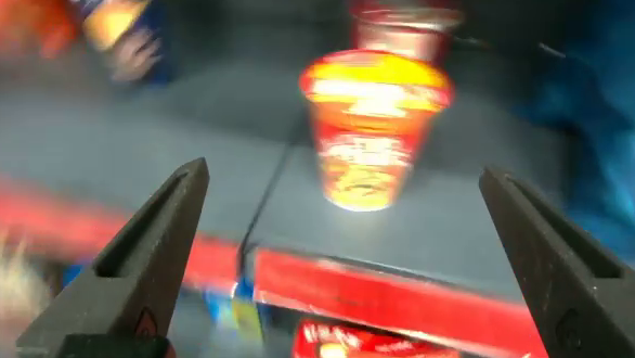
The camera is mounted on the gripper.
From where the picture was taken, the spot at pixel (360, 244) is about 27.2 cm away.
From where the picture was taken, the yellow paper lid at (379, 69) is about 24.3 cm away.
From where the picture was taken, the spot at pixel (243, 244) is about 27.6 cm away.
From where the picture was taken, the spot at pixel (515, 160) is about 33.1 cm away.
